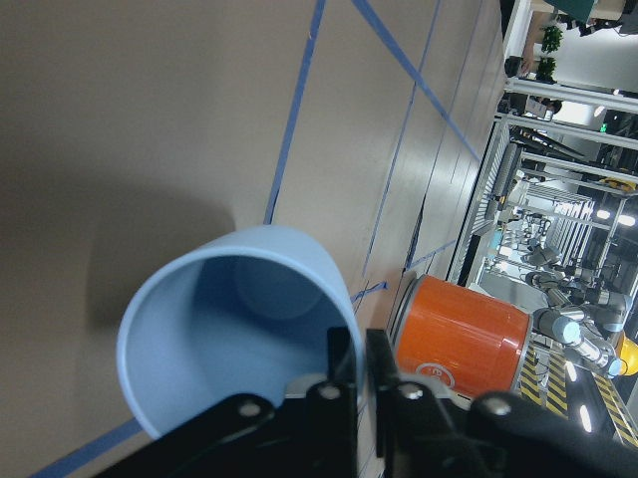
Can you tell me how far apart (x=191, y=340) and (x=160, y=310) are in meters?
0.026

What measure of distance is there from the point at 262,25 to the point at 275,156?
7.0 cm

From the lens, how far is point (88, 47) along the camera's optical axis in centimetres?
13.8

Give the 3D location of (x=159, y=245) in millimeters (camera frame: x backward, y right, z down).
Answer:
(-193, -67, 2)

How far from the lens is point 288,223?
30.2 cm

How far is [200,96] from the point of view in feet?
0.625

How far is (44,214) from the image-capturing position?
0.140 metres

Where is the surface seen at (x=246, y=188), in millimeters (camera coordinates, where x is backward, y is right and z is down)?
(-242, -39, -27)

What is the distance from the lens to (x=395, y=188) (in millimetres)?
523

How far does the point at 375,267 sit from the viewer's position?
0.546m

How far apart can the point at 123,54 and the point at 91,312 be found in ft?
0.298

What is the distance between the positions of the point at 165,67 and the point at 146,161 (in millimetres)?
35

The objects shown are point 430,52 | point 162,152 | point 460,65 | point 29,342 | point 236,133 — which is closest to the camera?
point 29,342

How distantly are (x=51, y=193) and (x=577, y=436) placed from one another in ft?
0.500

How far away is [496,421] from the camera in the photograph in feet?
0.328

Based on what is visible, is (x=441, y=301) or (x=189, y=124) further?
(x=441, y=301)

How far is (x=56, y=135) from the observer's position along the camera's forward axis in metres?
0.137

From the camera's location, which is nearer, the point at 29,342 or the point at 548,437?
the point at 548,437

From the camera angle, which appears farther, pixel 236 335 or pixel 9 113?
pixel 236 335

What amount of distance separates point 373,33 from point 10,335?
0.978 ft

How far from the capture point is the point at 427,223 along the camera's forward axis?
2.596ft

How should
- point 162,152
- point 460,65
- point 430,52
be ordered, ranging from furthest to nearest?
point 460,65 > point 430,52 > point 162,152

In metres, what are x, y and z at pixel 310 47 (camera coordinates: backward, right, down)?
(-0.262, -0.006, -0.110)
